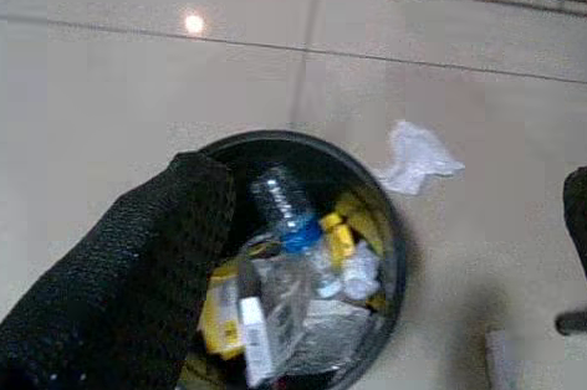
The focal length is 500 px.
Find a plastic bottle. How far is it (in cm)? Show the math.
Position in the image: (284, 204)
Endpoints: (264, 173), (338, 291)
Size in pixels = √((338 - 264)² + (291 - 173)²) = 139 px
Actual size ≈ 15.6 cm
Depth = focal length × actual size / size in pixels = 500 × 15.6 / 139 = 56.1 cm
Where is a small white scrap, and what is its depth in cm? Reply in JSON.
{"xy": [422, 154], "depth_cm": 75.1}
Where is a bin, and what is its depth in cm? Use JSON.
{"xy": [331, 175], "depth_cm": 54.1}
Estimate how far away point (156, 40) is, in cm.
82.4
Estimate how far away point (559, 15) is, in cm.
84.1
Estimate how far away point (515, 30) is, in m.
0.831
